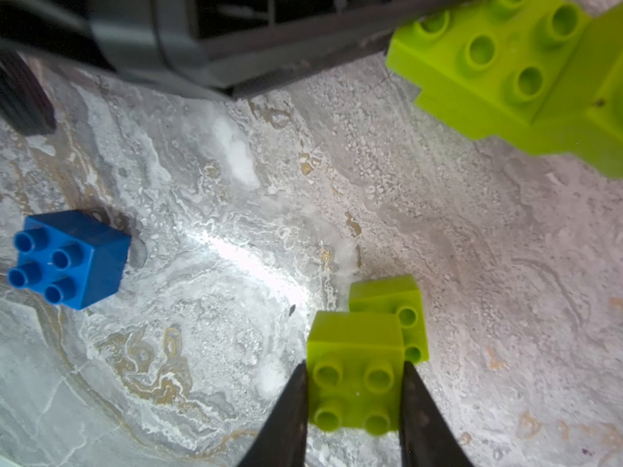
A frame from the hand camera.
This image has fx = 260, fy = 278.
- Looking at the picture, is the stepped lime green lego assembly seen at (x=606, y=88) to the right or to the left of the fingertips?
- right
- Which way in the image, up or down, should the robot move the green lego brick seen at (x=354, y=344) to put it at the lime green brick seen at (x=484, y=55)?
- up
- Which side is the green lego brick seen at (x=354, y=344) on compared to the stepped lime green lego assembly seen at (x=606, y=88) in the image, right or left?
- left
